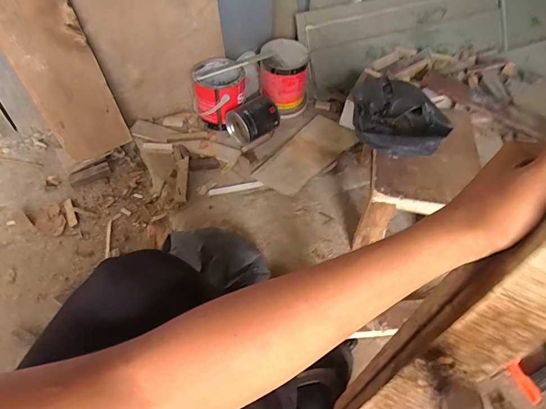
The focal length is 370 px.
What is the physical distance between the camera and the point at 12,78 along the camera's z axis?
1.011 m

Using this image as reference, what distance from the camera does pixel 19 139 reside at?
113.8cm

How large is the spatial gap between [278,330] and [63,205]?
923 mm

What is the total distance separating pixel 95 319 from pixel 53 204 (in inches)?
34.11

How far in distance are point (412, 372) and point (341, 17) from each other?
3.784 ft

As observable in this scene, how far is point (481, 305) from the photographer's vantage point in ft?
0.907

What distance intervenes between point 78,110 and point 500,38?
1556mm

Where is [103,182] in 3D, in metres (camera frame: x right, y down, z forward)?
(-0.485, -0.063, 1.049)

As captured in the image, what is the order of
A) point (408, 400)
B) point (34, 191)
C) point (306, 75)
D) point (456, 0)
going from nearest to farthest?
1. point (408, 400)
2. point (34, 191)
3. point (306, 75)
4. point (456, 0)

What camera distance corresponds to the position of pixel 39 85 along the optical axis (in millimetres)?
915

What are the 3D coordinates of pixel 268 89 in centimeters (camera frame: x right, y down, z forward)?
(-1.5, -37.4, 119.2)

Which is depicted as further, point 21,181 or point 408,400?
point 21,181

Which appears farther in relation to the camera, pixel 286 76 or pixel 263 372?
pixel 286 76

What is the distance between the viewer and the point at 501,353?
0.972 feet

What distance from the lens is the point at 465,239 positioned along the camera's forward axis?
0.261m

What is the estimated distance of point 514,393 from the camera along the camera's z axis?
0.700 meters

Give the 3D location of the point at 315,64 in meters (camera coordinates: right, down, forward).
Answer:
(0.140, -0.462, 1.217)

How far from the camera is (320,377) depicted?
0.646m

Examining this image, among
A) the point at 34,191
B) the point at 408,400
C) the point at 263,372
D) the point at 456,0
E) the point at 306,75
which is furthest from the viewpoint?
the point at 456,0

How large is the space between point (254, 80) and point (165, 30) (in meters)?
0.345

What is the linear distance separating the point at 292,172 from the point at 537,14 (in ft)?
4.266

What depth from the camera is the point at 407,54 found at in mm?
1301
